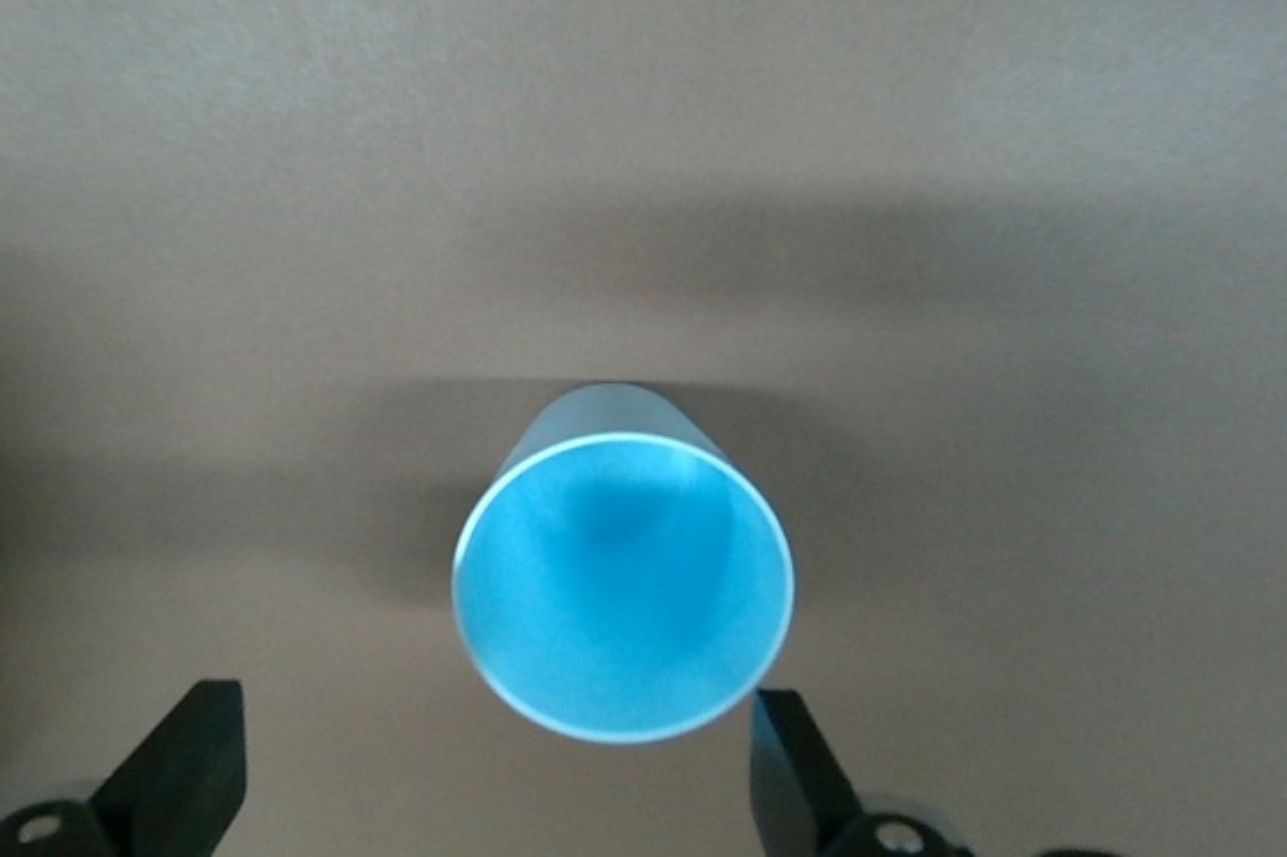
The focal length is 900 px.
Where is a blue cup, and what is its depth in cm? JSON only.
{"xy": [622, 564], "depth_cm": 27.1}
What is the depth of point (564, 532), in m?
0.280
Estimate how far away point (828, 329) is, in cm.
26.7
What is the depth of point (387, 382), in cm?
27.5
